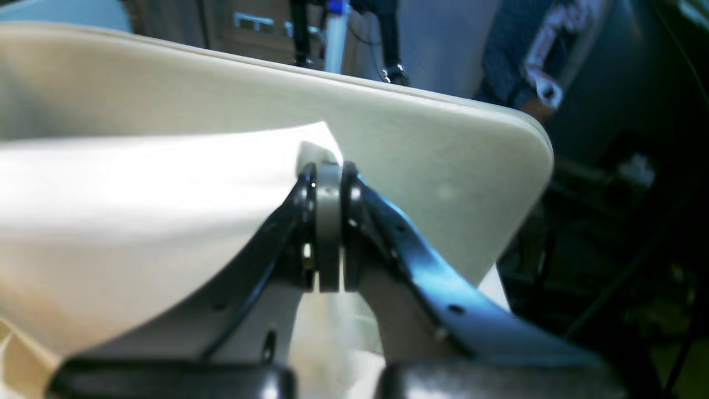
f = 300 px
Estimate the distance from the camera to the surface at (x=165, y=341). In centimetres, please. Roughly is fine. Say it as you would aloud. five centimetres
